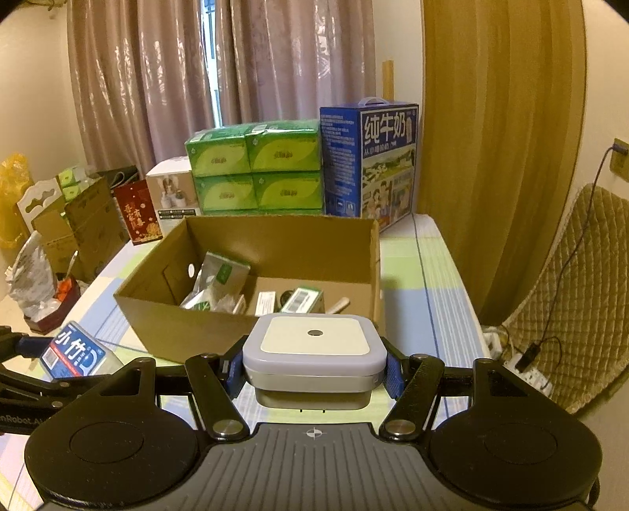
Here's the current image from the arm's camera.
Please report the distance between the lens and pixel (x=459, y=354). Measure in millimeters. 373 mm.
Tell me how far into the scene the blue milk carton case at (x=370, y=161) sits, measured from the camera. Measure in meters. 0.506 m.
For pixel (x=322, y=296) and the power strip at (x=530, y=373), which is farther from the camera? The power strip at (x=530, y=373).
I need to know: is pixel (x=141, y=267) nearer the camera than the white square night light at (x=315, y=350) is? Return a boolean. False
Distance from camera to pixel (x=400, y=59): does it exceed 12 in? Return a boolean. True
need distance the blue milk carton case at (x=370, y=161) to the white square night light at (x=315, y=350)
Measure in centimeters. 47.4 cm.
